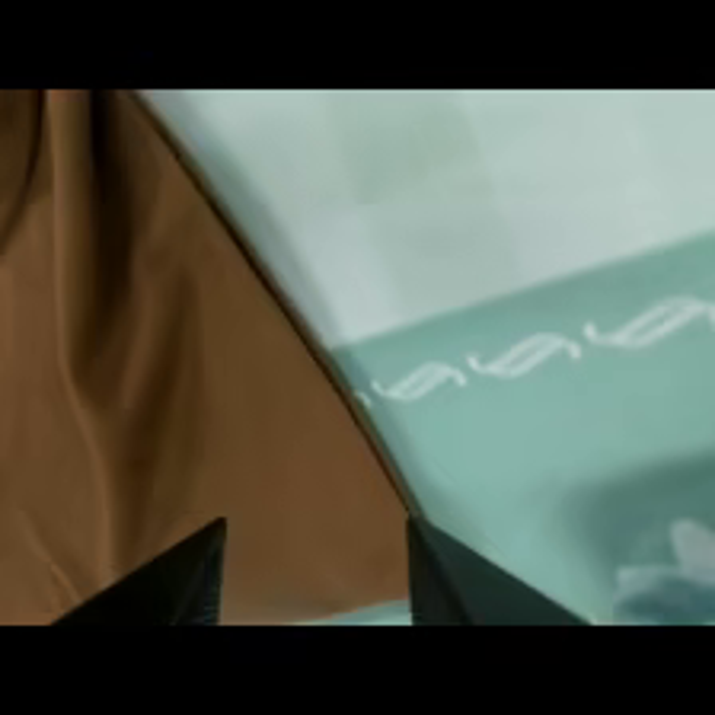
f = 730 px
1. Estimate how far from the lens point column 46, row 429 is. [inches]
13.6 inches.
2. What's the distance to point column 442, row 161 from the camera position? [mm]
208 millimetres.
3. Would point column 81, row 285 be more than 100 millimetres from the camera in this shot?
Yes.
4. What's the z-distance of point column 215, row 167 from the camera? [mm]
253 millimetres.
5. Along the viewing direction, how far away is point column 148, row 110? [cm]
26.0 centimetres.
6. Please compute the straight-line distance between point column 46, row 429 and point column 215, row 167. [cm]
16.1 centimetres.
